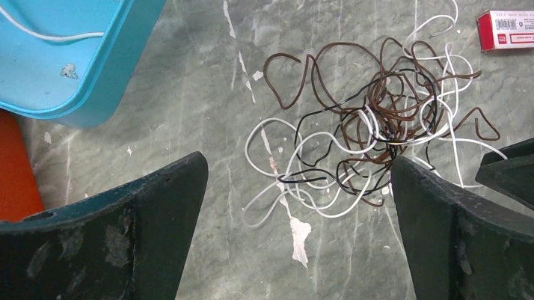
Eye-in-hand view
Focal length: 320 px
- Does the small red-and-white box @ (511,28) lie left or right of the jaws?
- right
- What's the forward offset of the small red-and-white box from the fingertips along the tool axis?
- 7.4 inches
